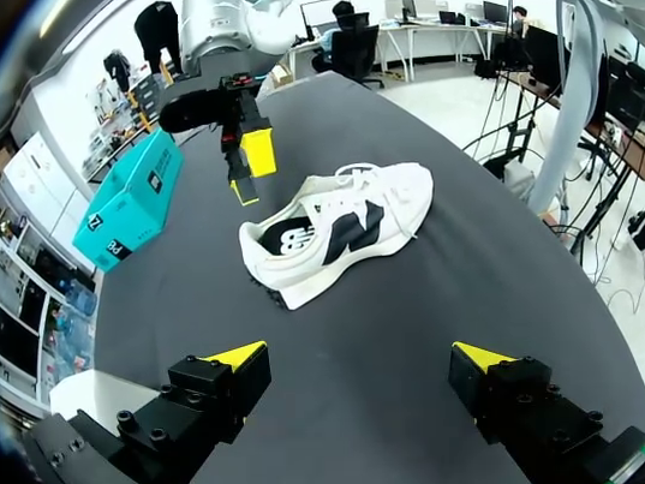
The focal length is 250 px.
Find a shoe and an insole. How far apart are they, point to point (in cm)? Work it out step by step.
Shoe: pixel (353, 215), depth ≈ 29.0 cm
Insole: pixel (288, 235), depth ≈ 30.2 cm
Gap across the image ≈ 8.3 cm
Depth gap = 30.2 − 29.0 = 1.2 cm
Straight-line distance = √(gap across the image² + depth gap²) = √(8.3² + 1.2²) = 8.4 cm
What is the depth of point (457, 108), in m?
2.063
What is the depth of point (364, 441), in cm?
21.9
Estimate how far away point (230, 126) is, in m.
0.235
